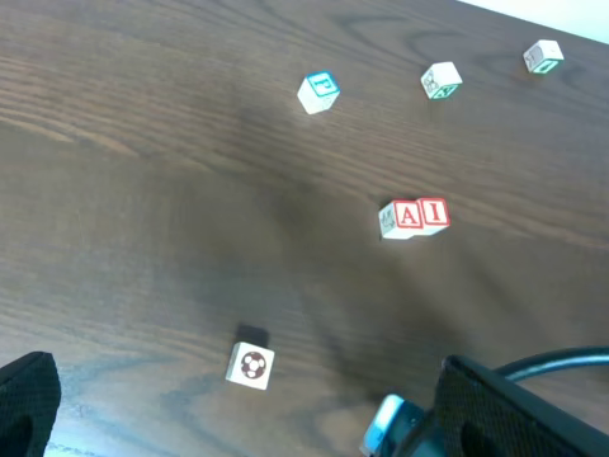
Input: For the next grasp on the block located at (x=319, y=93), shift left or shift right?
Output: For the block located at (x=319, y=93), it's right.
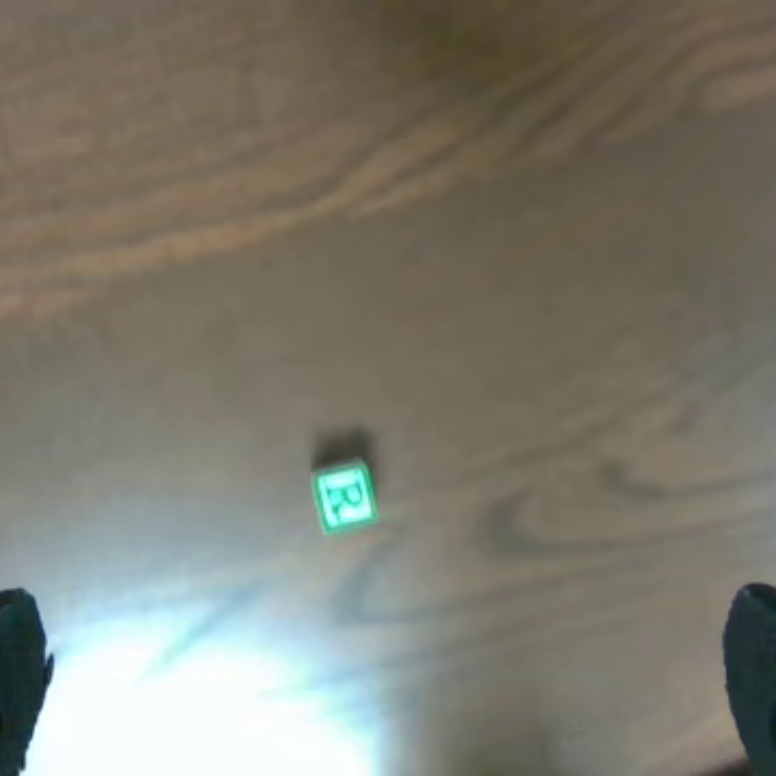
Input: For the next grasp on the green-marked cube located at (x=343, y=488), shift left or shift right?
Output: For the green-marked cube located at (x=343, y=488), it's left.
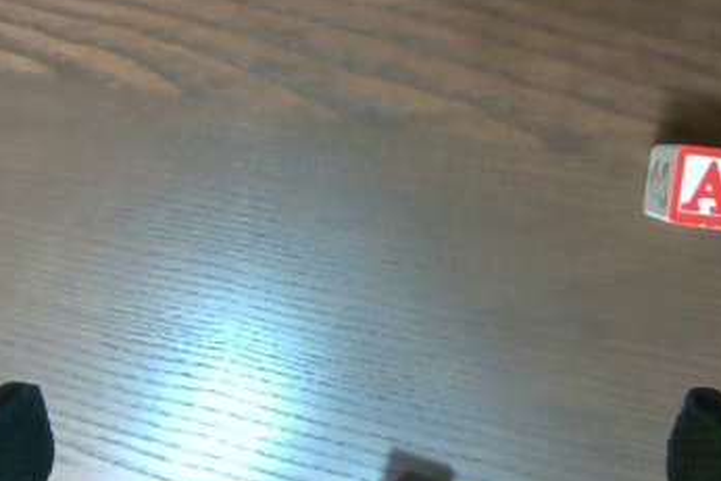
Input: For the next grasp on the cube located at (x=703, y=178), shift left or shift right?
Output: For the cube located at (x=703, y=178), it's right.
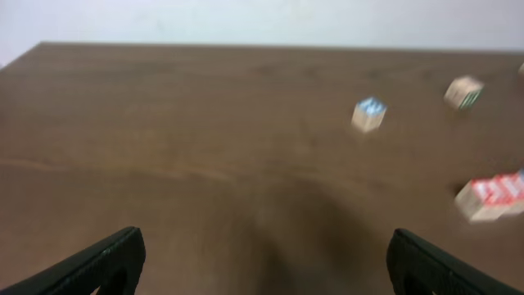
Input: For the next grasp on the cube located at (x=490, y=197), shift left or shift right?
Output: For the cube located at (x=490, y=197), it's right.
